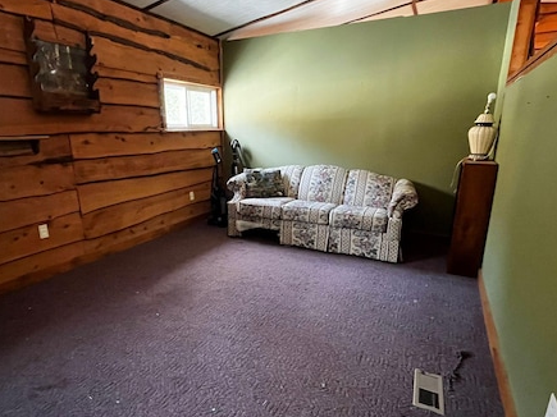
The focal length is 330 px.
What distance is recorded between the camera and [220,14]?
3.61 metres

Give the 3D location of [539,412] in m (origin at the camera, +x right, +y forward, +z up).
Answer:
(0.88, 1.18, -0.70)

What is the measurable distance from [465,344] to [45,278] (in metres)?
3.10

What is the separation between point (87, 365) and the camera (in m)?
1.69

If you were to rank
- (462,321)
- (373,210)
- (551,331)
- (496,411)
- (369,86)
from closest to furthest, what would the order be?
(551,331) < (496,411) < (462,321) < (373,210) < (369,86)

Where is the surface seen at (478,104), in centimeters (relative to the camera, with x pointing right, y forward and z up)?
(204, 359, 107)

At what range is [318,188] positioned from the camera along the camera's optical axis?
3899mm

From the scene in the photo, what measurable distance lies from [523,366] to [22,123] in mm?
3346

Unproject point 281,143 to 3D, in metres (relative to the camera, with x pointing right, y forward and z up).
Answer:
(0.02, 4.46, 0.86)

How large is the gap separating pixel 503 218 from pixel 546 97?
2.61 feet

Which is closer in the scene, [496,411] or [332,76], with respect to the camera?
[496,411]

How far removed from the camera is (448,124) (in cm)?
368

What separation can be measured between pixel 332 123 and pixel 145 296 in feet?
9.59

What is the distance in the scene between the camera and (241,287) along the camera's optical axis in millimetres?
2607

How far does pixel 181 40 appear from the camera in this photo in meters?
3.85

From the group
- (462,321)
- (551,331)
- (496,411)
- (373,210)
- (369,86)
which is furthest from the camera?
(369,86)

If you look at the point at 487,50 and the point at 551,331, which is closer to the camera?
the point at 551,331

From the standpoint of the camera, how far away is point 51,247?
2.70 meters

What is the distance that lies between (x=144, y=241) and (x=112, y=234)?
16.9 inches

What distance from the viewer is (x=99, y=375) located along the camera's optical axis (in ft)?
5.34

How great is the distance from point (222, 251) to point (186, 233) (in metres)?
0.80

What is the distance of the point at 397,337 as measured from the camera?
2.02m

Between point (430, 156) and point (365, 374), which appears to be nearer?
point (365, 374)
